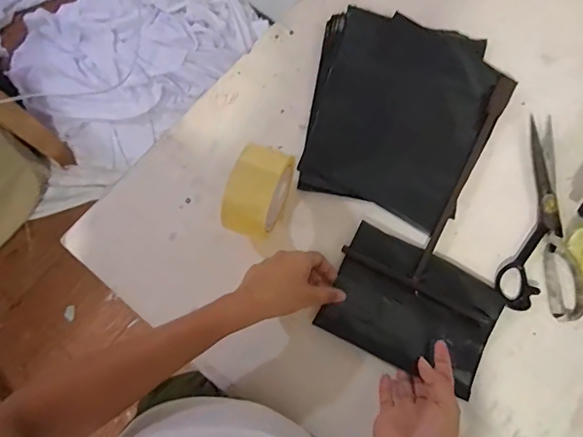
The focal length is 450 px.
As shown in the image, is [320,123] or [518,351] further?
[320,123]

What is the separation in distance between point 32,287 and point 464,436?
1362 millimetres

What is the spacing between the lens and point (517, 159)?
54.3 cm

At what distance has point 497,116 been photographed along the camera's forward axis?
0.56 meters

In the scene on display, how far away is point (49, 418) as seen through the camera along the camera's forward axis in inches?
14.39

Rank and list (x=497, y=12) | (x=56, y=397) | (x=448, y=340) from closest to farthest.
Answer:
(x=56, y=397)
(x=448, y=340)
(x=497, y=12)

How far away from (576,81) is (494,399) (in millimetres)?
426

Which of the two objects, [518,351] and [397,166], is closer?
[518,351]

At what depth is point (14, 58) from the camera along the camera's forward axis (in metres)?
1.58

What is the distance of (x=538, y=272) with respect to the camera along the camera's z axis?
0.51 meters

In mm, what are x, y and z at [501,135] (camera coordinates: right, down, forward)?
(268, -105, 555)

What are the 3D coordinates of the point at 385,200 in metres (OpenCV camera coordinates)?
(0.117, -0.022, 0.550)

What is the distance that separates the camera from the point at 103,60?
1428 millimetres

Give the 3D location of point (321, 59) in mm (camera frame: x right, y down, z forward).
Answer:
(41, -211, 595)

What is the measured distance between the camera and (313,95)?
587mm

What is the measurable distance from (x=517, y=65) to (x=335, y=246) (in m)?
0.35

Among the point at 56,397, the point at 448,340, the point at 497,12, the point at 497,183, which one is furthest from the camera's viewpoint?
the point at 497,12

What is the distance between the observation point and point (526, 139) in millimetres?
549

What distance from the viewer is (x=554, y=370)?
0.48 meters

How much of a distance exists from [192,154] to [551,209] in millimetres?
447

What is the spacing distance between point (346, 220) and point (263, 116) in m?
0.17

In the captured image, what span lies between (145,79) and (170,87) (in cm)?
7.7

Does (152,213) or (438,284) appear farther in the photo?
(152,213)
